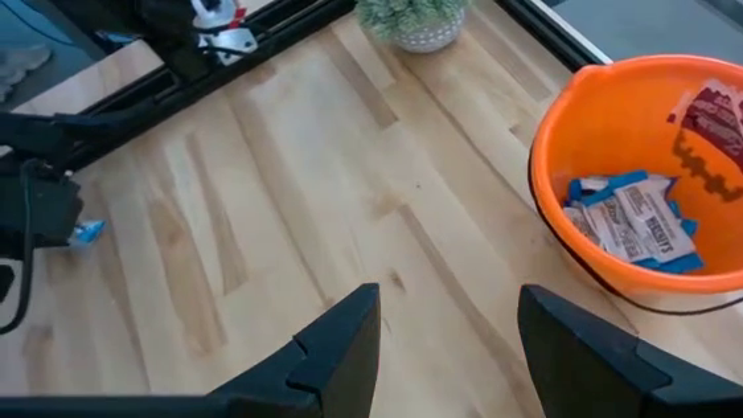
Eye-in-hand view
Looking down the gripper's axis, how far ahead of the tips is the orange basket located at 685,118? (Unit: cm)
23.5 cm

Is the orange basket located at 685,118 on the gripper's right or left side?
Right

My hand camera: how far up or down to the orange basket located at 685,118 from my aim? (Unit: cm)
2.6 cm up

